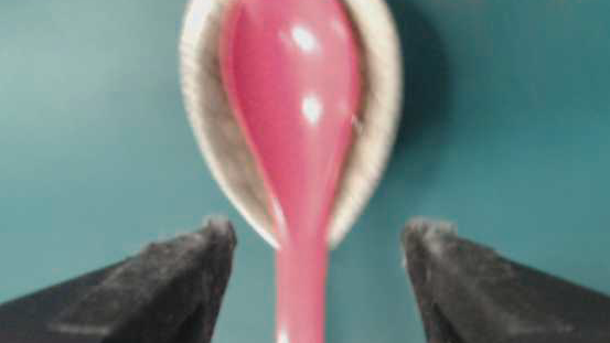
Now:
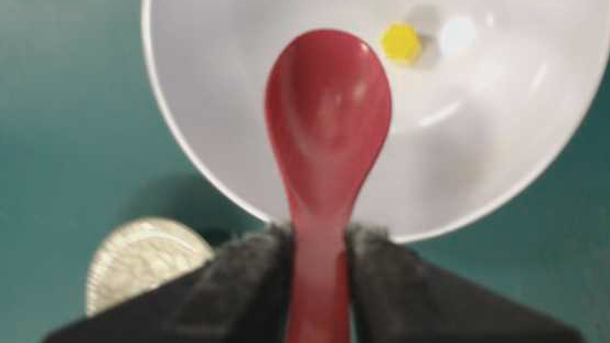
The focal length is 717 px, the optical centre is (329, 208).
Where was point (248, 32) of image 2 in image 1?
out of view
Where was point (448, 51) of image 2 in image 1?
out of view
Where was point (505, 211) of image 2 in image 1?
out of view
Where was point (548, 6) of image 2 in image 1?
out of view
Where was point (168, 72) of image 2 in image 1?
out of view
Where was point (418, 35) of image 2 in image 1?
out of view
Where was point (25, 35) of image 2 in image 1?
out of view
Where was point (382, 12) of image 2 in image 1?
out of view
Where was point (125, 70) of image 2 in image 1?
out of view
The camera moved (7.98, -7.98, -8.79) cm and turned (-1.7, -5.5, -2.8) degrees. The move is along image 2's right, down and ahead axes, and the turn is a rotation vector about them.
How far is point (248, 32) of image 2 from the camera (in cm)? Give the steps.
In image 1: out of view, so can't triangulate
Depth by eye ≈ 27.8 cm
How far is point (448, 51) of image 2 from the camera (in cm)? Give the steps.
In image 1: out of view, so can't triangulate
Depth by eye ≈ 27.0 cm
